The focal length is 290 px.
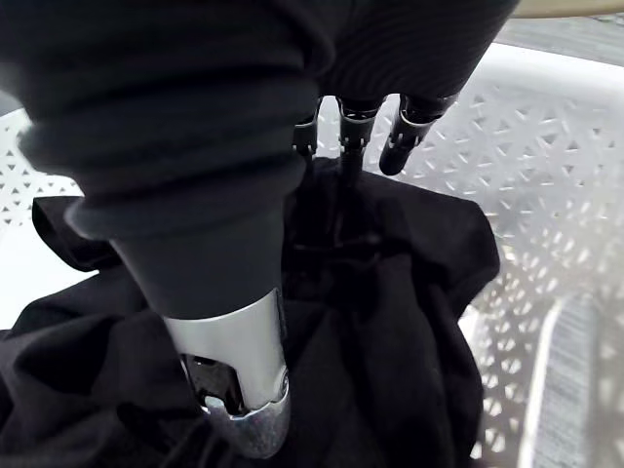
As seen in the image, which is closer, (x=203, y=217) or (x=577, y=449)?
(x=203, y=217)

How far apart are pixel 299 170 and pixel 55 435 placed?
14.6 centimetres

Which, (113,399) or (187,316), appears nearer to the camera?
(187,316)

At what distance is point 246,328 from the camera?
0.07m

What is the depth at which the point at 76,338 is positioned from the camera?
0.431 feet

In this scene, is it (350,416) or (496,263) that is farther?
(496,263)

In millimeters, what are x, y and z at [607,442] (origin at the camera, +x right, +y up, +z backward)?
(117, -76, -109)

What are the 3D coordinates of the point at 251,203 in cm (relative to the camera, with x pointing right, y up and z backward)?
(-1.0, 0.8, -5.6)

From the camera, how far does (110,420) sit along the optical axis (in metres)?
0.12

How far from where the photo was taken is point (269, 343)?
0.07 m

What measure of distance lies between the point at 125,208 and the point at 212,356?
3.7 cm

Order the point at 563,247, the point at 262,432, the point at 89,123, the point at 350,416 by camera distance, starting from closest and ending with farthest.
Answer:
the point at 89,123, the point at 262,432, the point at 350,416, the point at 563,247

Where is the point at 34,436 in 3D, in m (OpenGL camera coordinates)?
(-0.105, -0.075, -0.112)

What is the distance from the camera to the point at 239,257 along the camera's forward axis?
0.199 feet

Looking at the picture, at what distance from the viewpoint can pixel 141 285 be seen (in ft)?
0.21

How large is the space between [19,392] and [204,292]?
4.93 inches

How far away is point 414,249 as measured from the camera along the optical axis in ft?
0.52

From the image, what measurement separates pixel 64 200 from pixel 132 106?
16.7 centimetres

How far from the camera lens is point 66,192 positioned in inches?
8.61

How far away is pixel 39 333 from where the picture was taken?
0.14 meters

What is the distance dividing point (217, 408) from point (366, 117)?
11.2 centimetres

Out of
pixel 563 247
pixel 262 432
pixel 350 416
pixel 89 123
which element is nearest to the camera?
pixel 89 123

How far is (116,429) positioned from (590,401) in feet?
0.63
